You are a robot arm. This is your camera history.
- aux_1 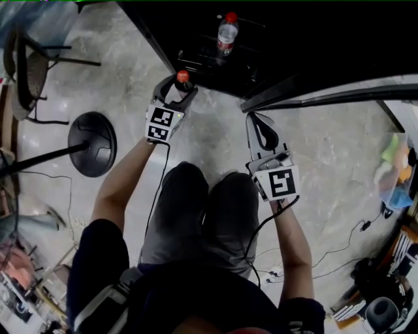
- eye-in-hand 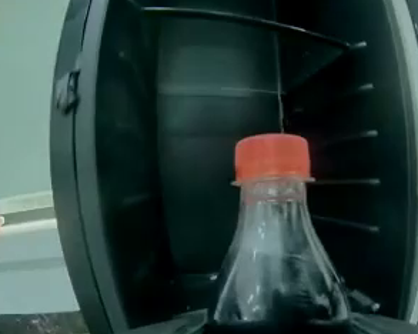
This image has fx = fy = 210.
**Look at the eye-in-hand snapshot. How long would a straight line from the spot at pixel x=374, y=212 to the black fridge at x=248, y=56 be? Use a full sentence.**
The direct distance between the spot at pixel x=374, y=212 and the black fridge at x=248, y=56 works out to 44.1cm.

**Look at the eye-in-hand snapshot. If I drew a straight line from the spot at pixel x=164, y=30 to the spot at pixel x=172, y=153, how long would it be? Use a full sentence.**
Between the spot at pixel x=164, y=30 and the spot at pixel x=172, y=153, the distance is 28.2cm.

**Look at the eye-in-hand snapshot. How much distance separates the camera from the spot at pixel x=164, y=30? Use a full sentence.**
The z-distance from the camera to the spot at pixel x=164, y=30 is 48.3cm.

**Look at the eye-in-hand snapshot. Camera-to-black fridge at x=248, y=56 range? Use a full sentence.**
From the look of it, the black fridge at x=248, y=56 is 49.8cm from the camera.

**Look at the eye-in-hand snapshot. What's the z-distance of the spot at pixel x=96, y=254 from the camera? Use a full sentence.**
Relative to the camera, the spot at pixel x=96, y=254 sits at a depth of 14.8cm.

